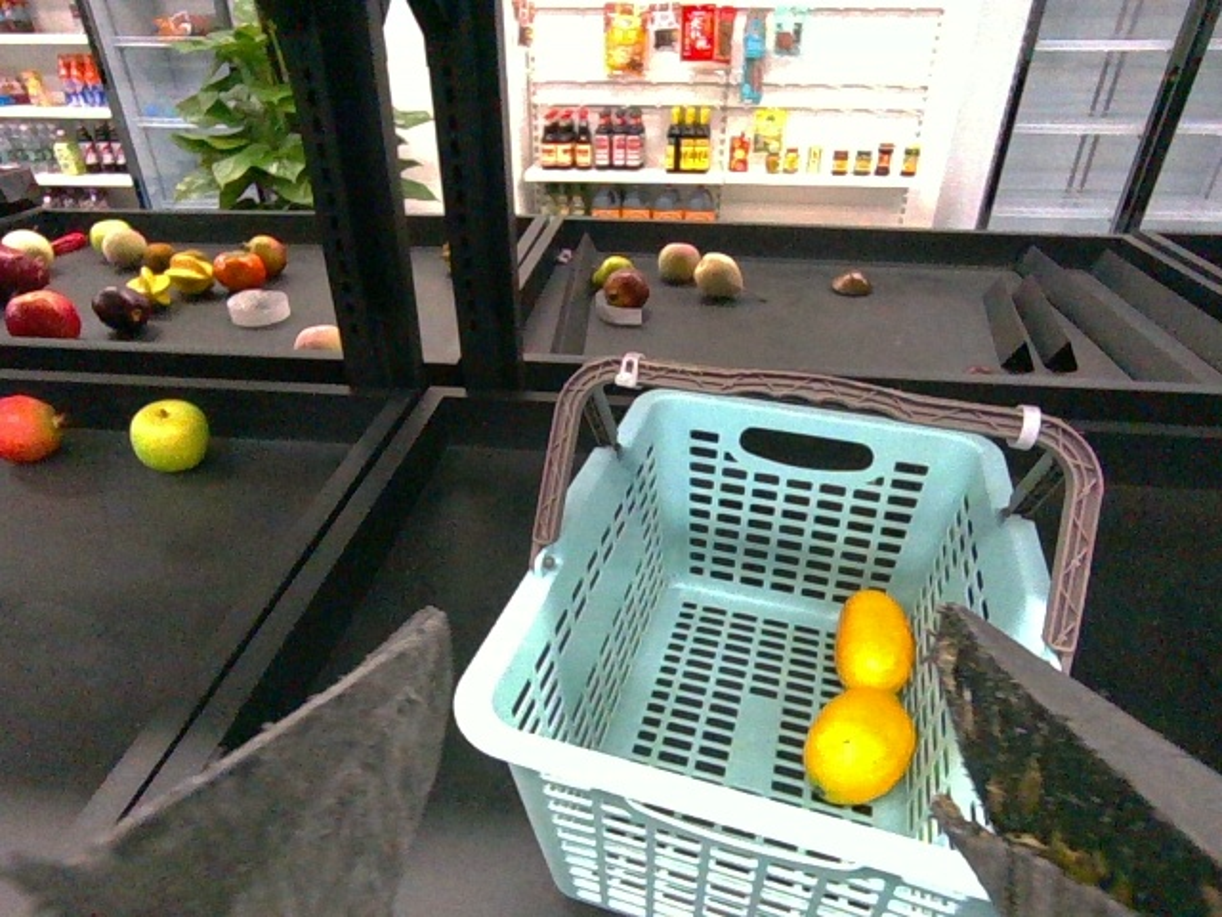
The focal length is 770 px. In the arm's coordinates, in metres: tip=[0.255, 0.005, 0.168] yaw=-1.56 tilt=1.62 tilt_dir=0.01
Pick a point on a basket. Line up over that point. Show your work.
Basket: pixel (575, 629)
Spot straight below the gripper: below the picture
Gap right in the picture: about -0.023 m
Gap up in the picture: about 0.303 m
Picture right, in the arm's axes = (cos(yaw), sin(yaw)) = (cos(-1.56), sin(-1.56)) = (0.011, -1.000)
Picture up, in the arm's axes = (-sin(yaw), cos(yaw)) = (1.000, 0.011)
Move = gap right * picture right + gap up * picture up = -0.023 * (0.011, -1.000) + 0.303 * (1.000, 0.011) = (0.303, 0.026) m
Goal = tip + move = (0.255, 0.005) + (0.303, 0.026) = (0.558, 0.031) m
Distance to move = sqrt(0.303^2 + 0.026^2) = 0.304 m
Lined up before the move (within 0.02 m)? 0.304 >= 0.02, so no
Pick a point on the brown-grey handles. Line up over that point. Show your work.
Brown-grey handles: pixel (821, 396)
Spot straight below the gripper: below the picture
Gap right in the picture: about 0.104 m
Gap up in the picture: about 0.291 m
Picture right, in the arm's axes = (cos(yaw), sin(yaw)) = (cos(-1.56), sin(-1.56)) = (0.011, -1.000)
Picture up, in the arm's axes = (-sin(yaw), cos(yaw)) = (1.000, 0.011)
Move = gap right * picture right + gap up * picture up = 0.104 * (0.011, -1.000) + 0.291 * (1.000, 0.011) = (0.292, -0.101) m
Goal = tip + move = (0.255, 0.005) + (0.292, -0.101) = (0.547, -0.096) m
Distance to move = sqrt(0.292^2 + (-0.101)^2) = 0.309 m
Lined up before the move (within 0.02 m)? 0.309 >= 0.02, so no
